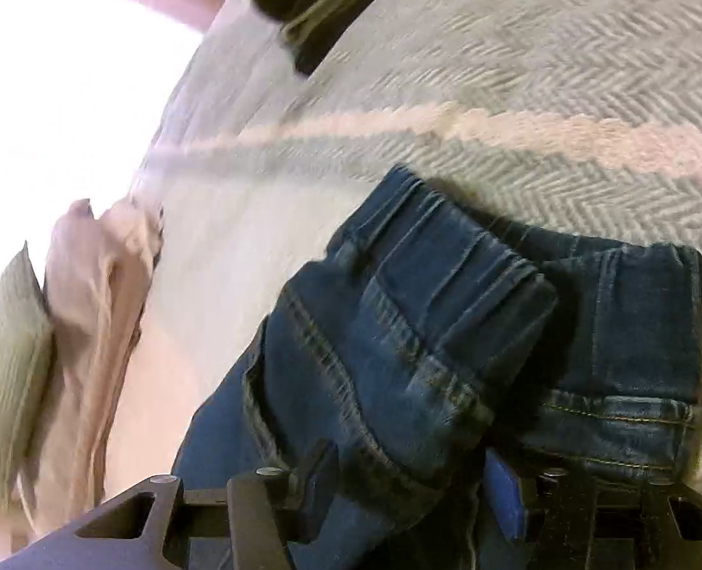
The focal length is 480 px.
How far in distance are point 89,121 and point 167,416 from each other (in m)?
1.55

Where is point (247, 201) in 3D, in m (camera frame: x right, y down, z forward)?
(-0.108, -0.088, 0.487)

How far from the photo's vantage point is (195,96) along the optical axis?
3.031ft

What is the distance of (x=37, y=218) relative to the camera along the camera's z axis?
60.21 inches

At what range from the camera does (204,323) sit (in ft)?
1.60

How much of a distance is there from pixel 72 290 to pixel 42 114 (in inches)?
47.09

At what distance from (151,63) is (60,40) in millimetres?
407

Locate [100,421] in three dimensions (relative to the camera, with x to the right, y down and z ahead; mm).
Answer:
(-439, 219, 719)

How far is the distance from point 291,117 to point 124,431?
1.722ft

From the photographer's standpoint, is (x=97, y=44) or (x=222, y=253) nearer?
(x=222, y=253)

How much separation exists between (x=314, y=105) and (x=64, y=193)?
1.58 metres

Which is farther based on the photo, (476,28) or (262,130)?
(262,130)

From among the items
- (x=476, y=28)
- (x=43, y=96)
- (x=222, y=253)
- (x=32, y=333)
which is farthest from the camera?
(x=43, y=96)

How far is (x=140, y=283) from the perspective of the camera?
0.74 m

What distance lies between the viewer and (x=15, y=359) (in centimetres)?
67.0

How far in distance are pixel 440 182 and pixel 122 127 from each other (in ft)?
5.91

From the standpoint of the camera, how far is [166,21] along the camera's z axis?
5.380ft

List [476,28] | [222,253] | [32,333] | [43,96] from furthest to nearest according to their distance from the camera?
[43,96] > [32,333] > [222,253] > [476,28]

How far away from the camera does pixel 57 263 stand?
2.534 ft

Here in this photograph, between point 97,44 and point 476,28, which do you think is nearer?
point 476,28

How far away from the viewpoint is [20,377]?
0.67 meters

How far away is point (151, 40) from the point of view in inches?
64.40

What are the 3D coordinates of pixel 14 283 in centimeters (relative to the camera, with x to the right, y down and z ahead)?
(-67.7, -2.3, 78.4)
